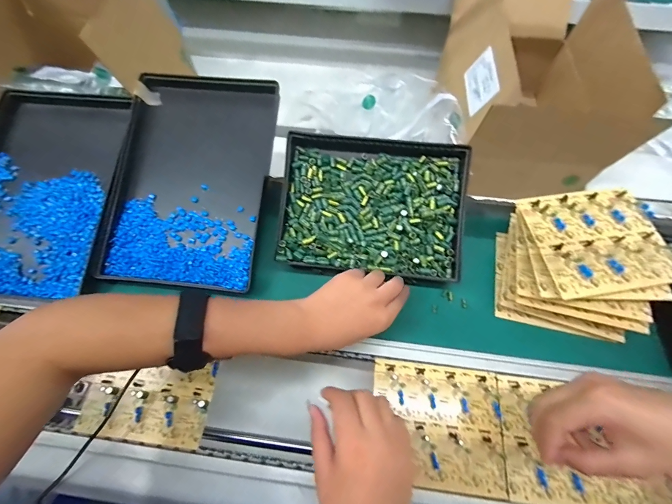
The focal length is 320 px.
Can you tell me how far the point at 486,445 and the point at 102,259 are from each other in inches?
19.33

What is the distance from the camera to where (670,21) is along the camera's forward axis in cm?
66.2

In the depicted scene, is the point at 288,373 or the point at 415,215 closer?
the point at 415,215

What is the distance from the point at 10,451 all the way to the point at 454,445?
0.372 m

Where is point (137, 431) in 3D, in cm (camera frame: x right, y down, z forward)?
(-21.4, 19.4, 34.8)

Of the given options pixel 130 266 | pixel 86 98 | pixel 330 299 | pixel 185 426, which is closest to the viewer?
pixel 330 299

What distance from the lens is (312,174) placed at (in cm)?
41.6

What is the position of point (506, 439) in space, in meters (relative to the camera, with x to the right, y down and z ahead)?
(0.183, 0.201, 0.345)

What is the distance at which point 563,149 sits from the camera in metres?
0.514

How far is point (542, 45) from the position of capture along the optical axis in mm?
662

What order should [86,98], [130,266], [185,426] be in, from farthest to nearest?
[86,98] > [130,266] > [185,426]

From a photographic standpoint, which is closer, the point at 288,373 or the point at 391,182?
the point at 391,182

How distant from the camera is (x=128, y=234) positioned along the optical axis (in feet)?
1.367

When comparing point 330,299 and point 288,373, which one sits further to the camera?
point 288,373

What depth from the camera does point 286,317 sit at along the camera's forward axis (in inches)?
11.74

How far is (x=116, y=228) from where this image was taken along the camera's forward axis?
16.31 inches

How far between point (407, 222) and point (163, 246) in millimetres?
311

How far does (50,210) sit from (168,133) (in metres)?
0.182

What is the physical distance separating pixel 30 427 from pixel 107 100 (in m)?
0.433

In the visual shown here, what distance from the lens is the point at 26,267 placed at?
0.408 metres

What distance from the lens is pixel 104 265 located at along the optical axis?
1.314 feet

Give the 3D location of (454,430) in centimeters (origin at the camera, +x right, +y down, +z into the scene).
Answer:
(12.8, 19.2, 34.8)

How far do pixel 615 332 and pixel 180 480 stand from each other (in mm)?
497
